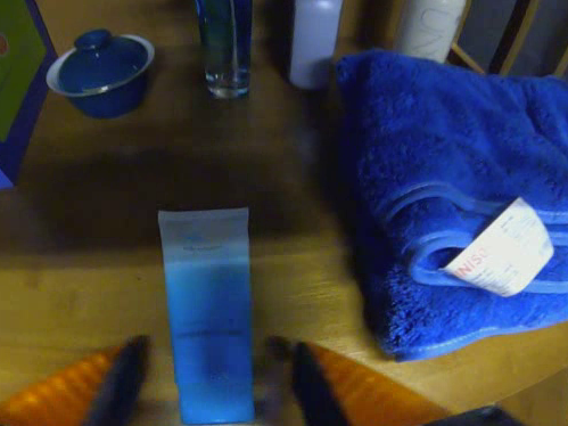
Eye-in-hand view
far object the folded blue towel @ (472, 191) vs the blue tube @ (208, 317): the blue tube
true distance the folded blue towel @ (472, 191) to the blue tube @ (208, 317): 14 cm
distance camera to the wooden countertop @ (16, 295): 17 cm
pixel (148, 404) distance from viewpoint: 15 cm
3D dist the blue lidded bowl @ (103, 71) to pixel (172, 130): 7 cm
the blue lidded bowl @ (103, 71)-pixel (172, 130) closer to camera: the blue lidded bowl @ (103, 71)
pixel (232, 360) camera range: 16 cm
